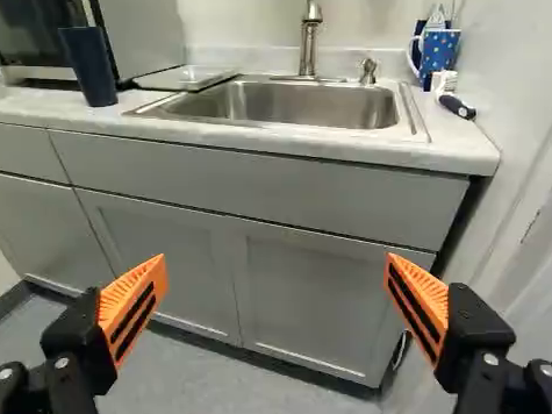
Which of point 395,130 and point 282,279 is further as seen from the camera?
point 282,279

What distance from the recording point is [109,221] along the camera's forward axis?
79.1cm

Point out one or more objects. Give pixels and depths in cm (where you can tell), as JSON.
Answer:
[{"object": "microwave", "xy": [142, 13], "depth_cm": 79.9}, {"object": "tall dark cup", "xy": [91, 65], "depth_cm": 60.3}, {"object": "worktop", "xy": [389, 151], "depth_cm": 44.7}, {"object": "flat pale tray", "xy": [186, 77]}, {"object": "sink", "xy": [292, 105], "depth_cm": 90.9}, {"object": "spotted mug", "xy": [439, 52], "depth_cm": 71.3}]

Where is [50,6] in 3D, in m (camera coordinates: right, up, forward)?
(-0.584, 0.519, 0.679)

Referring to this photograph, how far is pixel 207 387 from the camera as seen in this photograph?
2.913 feet

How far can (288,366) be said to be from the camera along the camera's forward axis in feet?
3.074

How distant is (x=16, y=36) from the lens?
77.4 cm

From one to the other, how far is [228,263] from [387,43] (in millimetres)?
851

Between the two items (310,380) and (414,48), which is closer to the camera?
(414,48)

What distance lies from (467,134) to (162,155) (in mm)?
587

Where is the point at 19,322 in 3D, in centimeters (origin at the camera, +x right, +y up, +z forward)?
(-103.0, -46.5, 108.5)

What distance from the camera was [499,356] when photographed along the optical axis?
112mm

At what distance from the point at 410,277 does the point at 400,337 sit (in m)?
0.678

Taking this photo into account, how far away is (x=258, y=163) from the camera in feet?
1.738

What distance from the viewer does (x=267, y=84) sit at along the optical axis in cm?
90.3

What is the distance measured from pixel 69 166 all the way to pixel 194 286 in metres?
0.475

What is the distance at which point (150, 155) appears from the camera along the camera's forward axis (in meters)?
0.596

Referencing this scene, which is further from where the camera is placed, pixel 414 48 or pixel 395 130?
pixel 414 48
